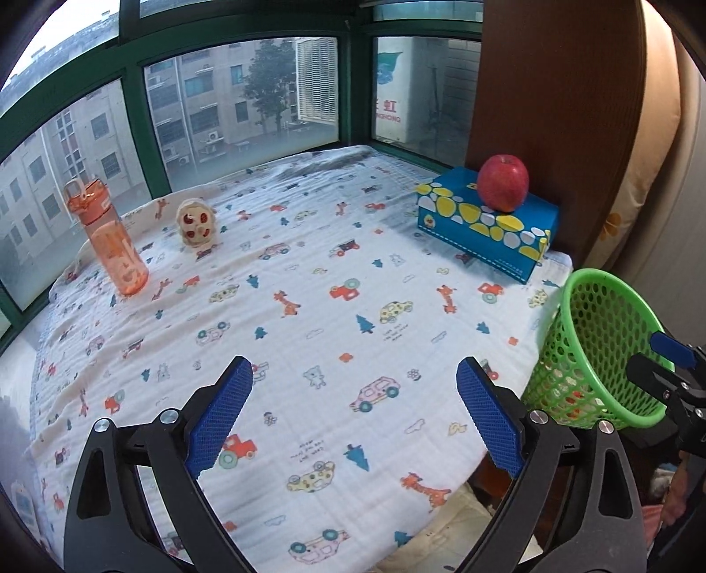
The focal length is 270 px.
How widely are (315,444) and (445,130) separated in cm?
123.6

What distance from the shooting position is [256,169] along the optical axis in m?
0.664

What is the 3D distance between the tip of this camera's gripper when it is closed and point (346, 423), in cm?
15.6

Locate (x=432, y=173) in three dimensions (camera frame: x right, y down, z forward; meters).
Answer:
(0.208, -0.299, 0.670)

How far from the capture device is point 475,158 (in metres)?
0.473

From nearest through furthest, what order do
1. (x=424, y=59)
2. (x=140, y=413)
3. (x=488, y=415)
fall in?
(x=488, y=415), (x=140, y=413), (x=424, y=59)

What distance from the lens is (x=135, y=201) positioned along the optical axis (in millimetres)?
490

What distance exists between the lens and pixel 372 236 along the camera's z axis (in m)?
0.466

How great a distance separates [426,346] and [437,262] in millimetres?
158

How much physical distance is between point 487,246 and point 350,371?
11.02 inches

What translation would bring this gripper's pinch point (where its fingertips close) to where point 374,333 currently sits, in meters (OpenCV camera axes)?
(0.024, 0.023, 0.197)

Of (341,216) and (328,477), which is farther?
(341,216)

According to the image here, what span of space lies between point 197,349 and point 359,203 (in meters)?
0.413

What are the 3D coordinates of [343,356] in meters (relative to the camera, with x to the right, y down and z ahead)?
(-0.013, 0.082, 0.305)

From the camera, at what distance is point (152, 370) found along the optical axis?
277 mm

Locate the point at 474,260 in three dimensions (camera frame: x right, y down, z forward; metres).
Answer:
(0.195, -0.040, 0.415)

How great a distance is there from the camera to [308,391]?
274 mm

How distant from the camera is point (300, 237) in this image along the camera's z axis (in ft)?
1.528

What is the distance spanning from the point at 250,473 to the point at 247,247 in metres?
0.364

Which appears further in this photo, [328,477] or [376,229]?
[376,229]

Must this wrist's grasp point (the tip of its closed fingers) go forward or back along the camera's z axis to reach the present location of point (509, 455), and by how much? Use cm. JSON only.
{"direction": "back", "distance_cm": 6.9}

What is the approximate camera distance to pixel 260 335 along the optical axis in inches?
12.77

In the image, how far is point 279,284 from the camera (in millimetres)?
388

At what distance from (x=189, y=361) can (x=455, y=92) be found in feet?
4.396

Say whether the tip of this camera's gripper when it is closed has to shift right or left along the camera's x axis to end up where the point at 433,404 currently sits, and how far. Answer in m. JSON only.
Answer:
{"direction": "right", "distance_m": 0.082}

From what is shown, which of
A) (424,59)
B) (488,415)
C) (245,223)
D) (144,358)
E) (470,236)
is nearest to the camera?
(488,415)

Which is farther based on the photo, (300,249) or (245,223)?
(245,223)
